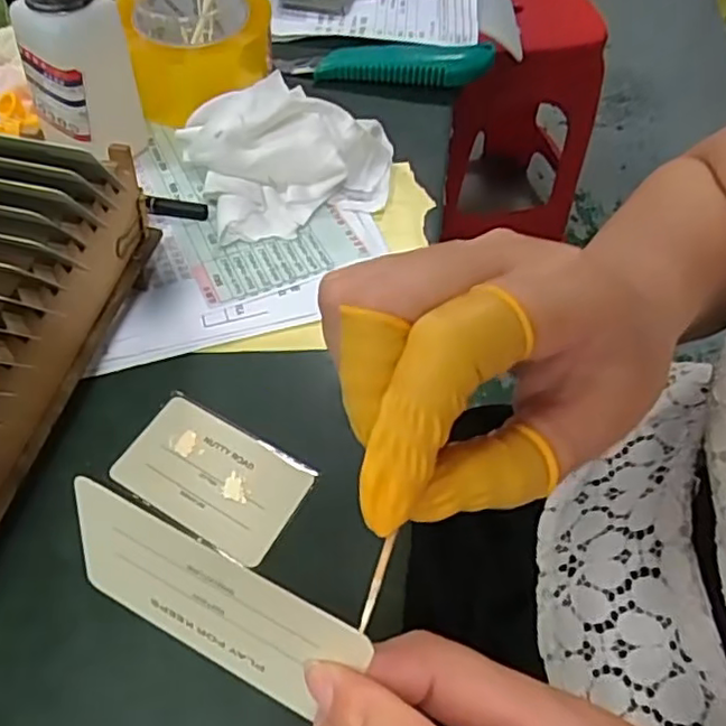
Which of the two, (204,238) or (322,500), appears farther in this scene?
(204,238)

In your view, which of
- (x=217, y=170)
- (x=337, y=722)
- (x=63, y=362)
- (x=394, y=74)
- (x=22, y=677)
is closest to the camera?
(x=337, y=722)

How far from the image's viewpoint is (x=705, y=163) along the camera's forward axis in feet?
1.224

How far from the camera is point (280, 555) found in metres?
0.302

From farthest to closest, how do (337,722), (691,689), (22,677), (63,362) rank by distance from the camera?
(691,689), (63,362), (22,677), (337,722)

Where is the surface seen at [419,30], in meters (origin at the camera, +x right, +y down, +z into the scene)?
(0.042, -0.267, 0.553)

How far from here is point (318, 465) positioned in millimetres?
327

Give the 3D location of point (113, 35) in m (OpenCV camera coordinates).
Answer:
(-0.145, -0.189, 0.374)

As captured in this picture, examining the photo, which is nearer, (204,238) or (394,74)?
(204,238)

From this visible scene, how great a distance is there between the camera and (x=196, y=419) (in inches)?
13.20

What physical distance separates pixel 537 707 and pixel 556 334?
0.093m

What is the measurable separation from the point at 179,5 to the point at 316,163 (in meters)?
0.182

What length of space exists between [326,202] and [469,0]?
274 mm

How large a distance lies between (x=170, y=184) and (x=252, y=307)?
0.119 metres

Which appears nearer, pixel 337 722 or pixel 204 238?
pixel 337 722

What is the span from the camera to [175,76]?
0.440 metres

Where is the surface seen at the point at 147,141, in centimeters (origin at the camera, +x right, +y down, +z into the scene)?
(-15.0, -15.3, 45.1)

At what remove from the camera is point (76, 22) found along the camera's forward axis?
0.353 m

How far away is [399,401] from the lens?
164 millimetres

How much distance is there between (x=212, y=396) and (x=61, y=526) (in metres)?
0.096

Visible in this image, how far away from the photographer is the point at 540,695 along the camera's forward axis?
0.183 metres

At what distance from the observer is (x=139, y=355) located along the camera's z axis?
0.352 metres

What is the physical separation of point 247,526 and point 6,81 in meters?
0.360
